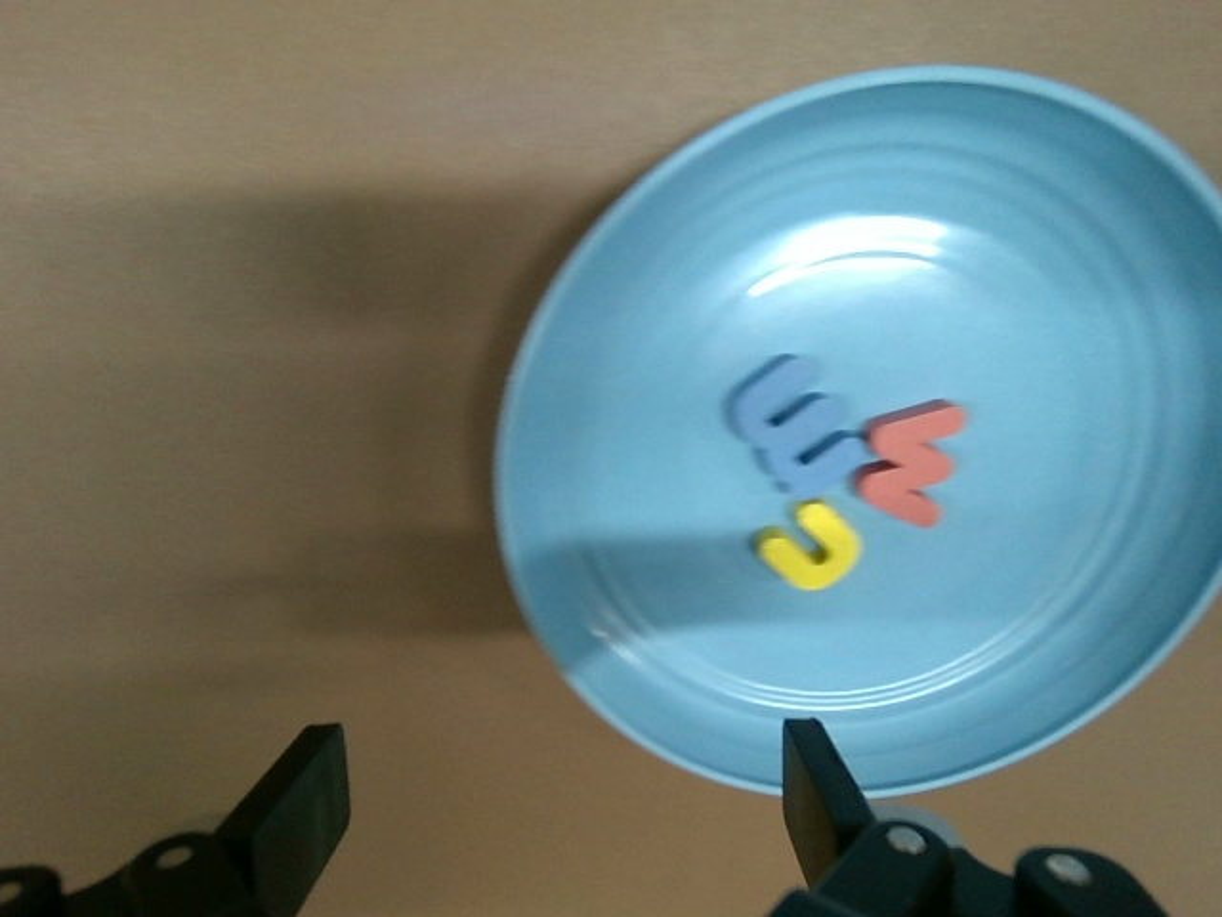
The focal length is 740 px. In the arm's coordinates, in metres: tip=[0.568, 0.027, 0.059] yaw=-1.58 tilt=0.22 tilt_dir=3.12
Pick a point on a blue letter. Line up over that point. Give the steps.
Blue letter: pixel (795, 425)
Spot straight below the gripper: (574, 626)
Error right in the image ~ 0.061 m
Error up in the image ~ 0.054 m
Image right, in the arm's axes = (cos(yaw), sin(yaw)) = (cos(-1.58), sin(-1.58)) = (-0.009, -1.000)
Image up, in the arm's axes = (-sin(yaw), cos(yaw)) = (1.000, -0.009)
Move = error right * image right + error up * image up = 0.061 * (-0.009, -1.000) + 0.054 * (1.000, -0.009) = (0.053, -0.061) m
Target = tip + move = (0.568, 0.027) + (0.053, -0.061) = (0.621, -0.034) m
Distance to move = sqrt(0.053**2 + (-0.061)**2) = 0.081 m
Lined up before moving (within 0.02 m)? 0.081 >= 0.02, so no
